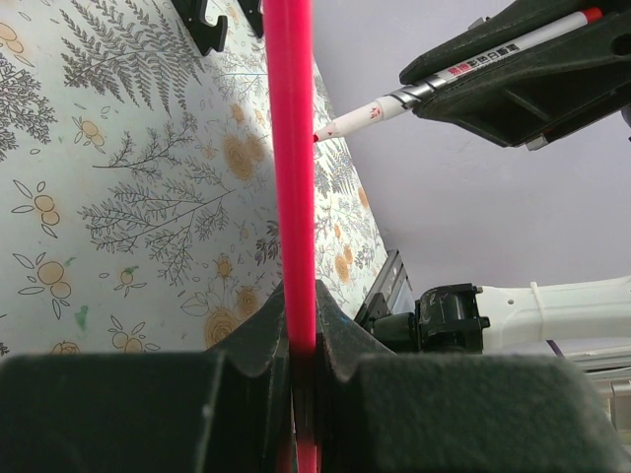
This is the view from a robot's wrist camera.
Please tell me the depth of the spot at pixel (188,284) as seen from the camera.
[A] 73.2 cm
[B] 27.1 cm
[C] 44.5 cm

[B] 27.1 cm

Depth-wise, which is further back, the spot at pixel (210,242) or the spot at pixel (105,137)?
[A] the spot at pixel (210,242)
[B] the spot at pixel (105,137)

[A] the spot at pixel (210,242)

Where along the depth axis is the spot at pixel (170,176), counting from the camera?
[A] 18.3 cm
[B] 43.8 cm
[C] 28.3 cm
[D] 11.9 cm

[C] 28.3 cm

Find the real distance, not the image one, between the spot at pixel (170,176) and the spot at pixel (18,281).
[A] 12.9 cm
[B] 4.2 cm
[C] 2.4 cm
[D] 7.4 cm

[A] 12.9 cm

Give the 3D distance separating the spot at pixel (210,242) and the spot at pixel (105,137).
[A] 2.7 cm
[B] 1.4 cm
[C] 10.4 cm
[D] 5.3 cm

[C] 10.4 cm

